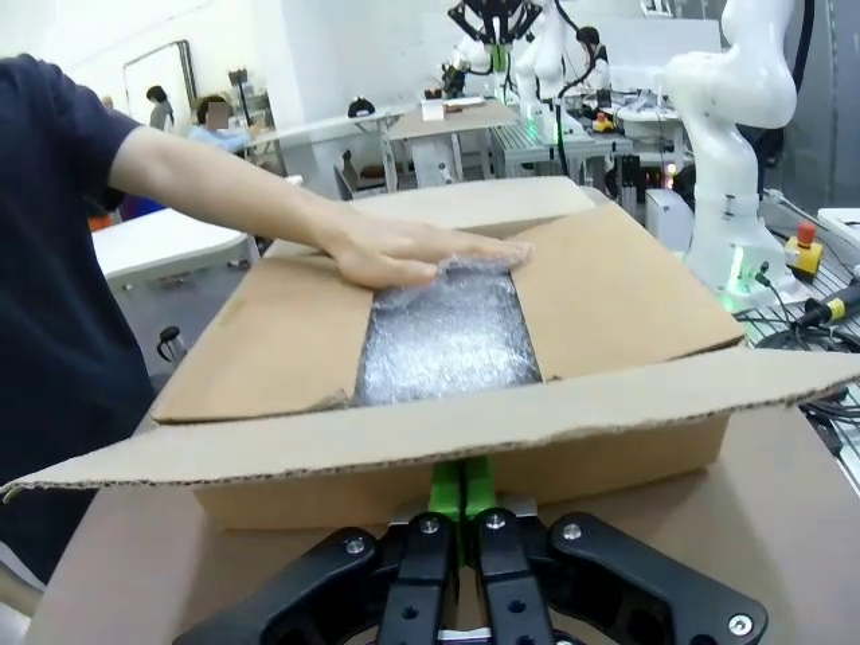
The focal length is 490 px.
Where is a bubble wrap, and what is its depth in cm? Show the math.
Location: (449, 336)
Opposite edges: (366, 340), (522, 317)
Size in pixels = √((522 - 366)² + (340 - 317)²) = 158 px
Real size ≈ 9.6 cm
Depth = focal length × real size / size in pixels = 490 × 9.6 / 158 = 29.8 cm
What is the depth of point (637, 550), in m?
0.087
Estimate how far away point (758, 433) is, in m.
0.297
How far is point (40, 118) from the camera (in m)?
0.343
